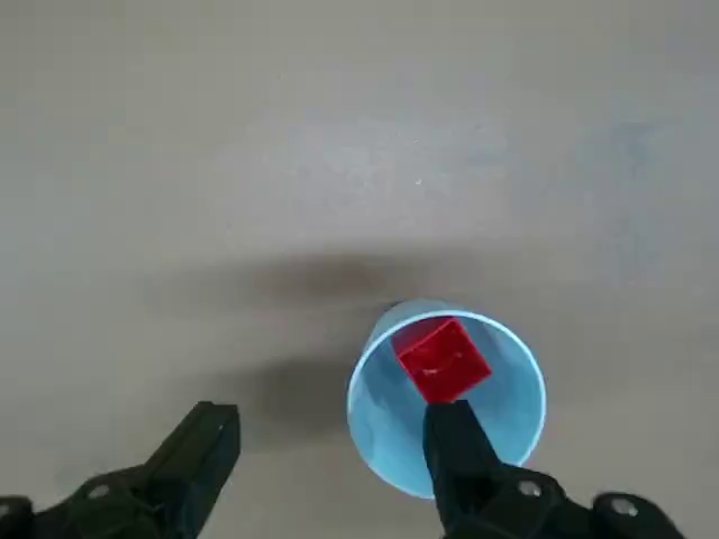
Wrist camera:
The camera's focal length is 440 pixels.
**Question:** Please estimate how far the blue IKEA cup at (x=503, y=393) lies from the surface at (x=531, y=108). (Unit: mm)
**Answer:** 150

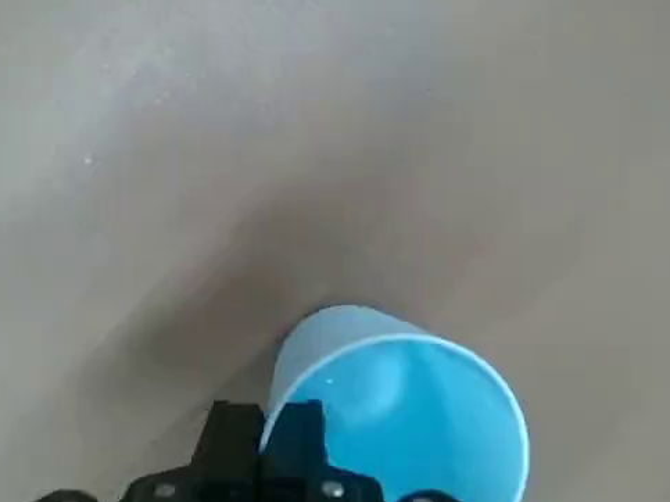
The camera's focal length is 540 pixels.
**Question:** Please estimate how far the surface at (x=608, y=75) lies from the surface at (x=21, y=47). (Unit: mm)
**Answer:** 231

